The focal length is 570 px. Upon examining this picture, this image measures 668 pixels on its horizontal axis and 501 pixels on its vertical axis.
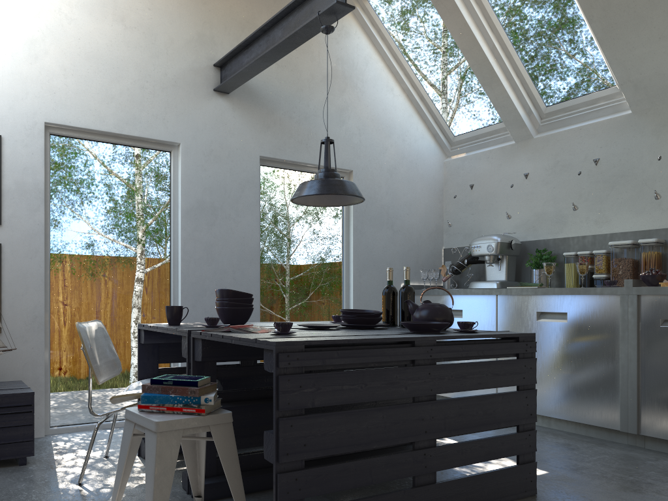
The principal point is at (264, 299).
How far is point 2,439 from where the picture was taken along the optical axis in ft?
10.3

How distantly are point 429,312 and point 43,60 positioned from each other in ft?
9.86

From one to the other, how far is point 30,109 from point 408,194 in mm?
3432

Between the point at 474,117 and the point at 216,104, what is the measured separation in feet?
8.25

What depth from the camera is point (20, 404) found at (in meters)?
3.18

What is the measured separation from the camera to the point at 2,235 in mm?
3717

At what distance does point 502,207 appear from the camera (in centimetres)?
519

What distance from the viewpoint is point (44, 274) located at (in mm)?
3900

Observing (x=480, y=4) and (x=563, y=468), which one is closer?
(x=563, y=468)

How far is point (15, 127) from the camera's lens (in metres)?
3.76

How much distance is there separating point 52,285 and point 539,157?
4.10 m

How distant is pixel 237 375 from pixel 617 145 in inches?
140

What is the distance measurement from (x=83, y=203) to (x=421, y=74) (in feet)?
11.1

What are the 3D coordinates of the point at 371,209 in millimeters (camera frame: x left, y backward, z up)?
(-1012, -5301, 837)

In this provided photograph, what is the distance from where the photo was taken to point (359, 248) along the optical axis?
523 centimetres

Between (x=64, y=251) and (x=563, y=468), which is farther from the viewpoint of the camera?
(x=64, y=251)

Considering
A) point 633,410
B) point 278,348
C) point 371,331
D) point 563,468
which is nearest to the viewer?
point 278,348

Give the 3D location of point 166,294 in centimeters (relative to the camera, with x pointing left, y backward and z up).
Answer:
(74, -438, 4)

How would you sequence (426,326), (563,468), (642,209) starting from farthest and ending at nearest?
(642,209) → (563,468) → (426,326)

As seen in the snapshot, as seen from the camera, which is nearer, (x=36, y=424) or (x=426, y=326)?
(x=426, y=326)

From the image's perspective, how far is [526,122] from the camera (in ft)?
16.0

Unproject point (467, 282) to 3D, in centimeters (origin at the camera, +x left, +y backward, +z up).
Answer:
(-197, -551, 16)

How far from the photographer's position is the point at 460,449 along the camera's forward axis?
2528 millimetres
